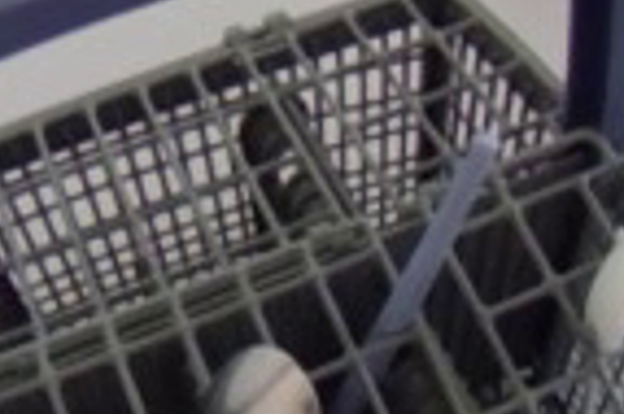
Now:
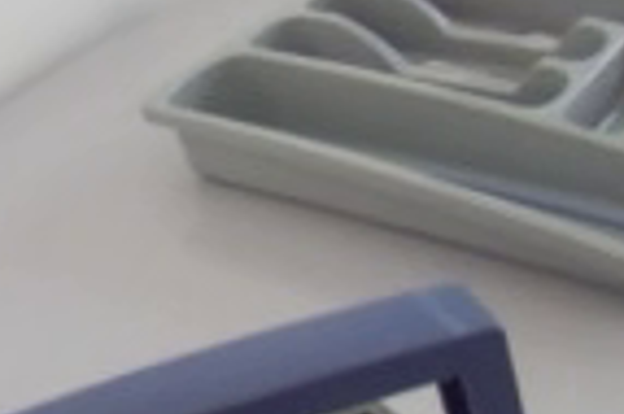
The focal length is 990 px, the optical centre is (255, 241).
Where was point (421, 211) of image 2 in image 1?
out of view
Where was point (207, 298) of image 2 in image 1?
out of view
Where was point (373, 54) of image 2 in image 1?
out of view
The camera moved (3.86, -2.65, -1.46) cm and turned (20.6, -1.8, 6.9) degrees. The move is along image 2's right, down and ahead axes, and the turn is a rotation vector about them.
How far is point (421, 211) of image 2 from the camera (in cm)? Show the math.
Same point in image 1: out of view, so can't triangulate
Depth by eye ≈ 52.2 cm
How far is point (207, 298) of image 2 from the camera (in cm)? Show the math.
Same point in image 1: out of view, so can't triangulate
Depth by eye ≈ 53.9 cm
